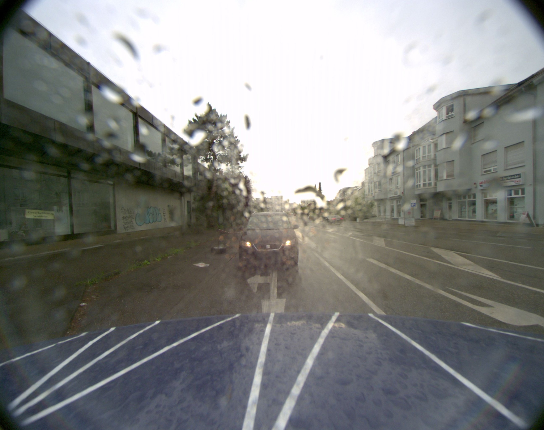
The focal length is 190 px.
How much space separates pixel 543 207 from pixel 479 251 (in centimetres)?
1116

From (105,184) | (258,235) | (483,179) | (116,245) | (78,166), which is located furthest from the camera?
(483,179)

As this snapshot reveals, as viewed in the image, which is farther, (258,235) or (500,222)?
(500,222)

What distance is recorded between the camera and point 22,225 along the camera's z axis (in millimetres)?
6848

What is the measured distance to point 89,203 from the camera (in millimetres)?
10353

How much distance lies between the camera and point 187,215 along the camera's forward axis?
18.0 meters

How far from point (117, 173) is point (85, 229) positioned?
3.95 metres

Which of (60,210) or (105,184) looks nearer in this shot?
(60,210)

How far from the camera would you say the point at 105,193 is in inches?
448

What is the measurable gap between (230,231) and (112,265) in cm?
1250

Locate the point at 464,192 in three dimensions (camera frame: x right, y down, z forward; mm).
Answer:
(18582, -2350, 18515)

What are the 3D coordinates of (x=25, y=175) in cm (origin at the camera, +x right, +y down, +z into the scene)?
(-1001, -167, 772)

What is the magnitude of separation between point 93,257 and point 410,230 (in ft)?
65.3

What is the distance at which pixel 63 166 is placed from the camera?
6.85m

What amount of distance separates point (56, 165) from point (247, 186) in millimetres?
23776

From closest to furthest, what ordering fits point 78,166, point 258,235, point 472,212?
point 258,235
point 78,166
point 472,212

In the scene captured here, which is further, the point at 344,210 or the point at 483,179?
the point at 344,210

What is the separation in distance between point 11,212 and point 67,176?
2193 mm

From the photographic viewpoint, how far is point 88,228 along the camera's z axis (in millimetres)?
10215

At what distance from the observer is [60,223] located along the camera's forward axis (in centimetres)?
754

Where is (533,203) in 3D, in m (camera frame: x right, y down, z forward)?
(17.15, -0.92, 12.57)

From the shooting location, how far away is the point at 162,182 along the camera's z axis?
1235 centimetres

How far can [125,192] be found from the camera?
10748mm
